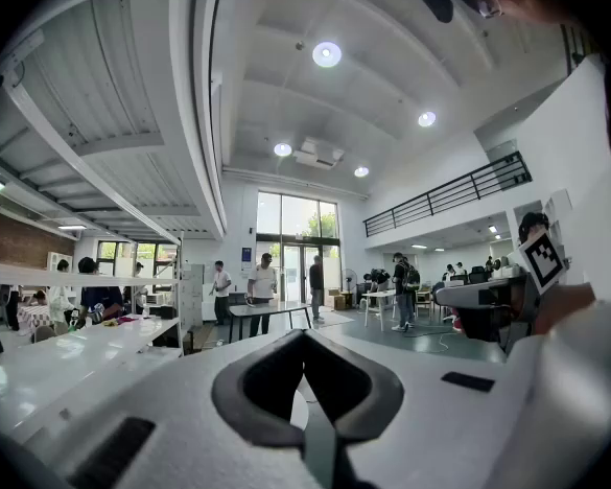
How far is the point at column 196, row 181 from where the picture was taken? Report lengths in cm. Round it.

About 166 centimetres

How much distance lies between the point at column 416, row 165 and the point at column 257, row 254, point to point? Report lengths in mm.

About 6593 millimetres

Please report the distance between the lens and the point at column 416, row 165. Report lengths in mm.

About 4831 millimetres

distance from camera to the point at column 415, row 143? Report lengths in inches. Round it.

About 178 inches

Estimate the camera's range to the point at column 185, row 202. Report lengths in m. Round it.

About 2.62 metres

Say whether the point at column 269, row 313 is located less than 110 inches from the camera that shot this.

Yes

